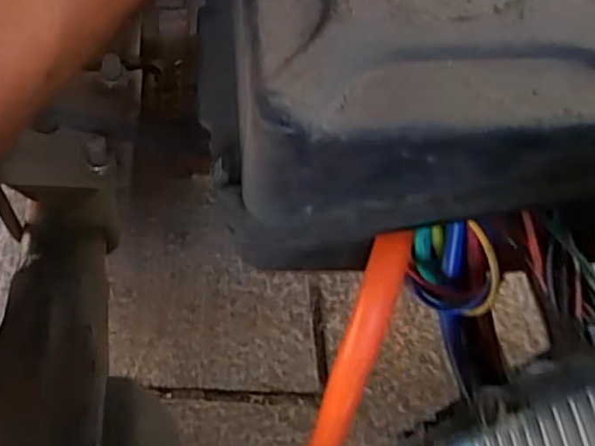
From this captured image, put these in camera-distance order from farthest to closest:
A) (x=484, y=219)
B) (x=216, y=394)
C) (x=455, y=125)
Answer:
(x=216, y=394), (x=484, y=219), (x=455, y=125)

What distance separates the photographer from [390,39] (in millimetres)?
176

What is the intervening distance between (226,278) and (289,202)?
529 millimetres

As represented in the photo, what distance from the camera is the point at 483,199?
7.15 inches

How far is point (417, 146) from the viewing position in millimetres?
167

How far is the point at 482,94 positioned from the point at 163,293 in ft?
1.832

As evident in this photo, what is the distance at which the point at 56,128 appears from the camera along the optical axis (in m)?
0.359

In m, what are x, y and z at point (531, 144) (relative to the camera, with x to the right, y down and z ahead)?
(0.056, -0.021, 0.170)

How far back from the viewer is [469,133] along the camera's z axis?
0.167 m

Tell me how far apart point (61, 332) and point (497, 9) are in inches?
11.21

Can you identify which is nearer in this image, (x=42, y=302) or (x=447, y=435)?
(x=447, y=435)

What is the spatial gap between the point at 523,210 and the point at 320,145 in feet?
0.195

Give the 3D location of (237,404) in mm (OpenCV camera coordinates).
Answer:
(-64, 176, 641)

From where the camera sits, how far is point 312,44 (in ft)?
0.557

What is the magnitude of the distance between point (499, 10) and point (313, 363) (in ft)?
1.743

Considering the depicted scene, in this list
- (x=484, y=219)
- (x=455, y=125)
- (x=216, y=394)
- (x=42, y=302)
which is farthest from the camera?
(x=216, y=394)

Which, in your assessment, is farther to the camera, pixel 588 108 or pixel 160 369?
pixel 160 369

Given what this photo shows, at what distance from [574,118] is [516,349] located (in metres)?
0.589

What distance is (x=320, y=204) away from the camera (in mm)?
185

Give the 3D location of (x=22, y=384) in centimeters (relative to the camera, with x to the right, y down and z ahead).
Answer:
(-14.8, 8.7, 32.5)

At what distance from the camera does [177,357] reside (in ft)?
2.132

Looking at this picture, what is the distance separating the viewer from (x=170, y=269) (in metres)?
0.696

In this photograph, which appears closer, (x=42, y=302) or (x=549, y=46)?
(x=549, y=46)
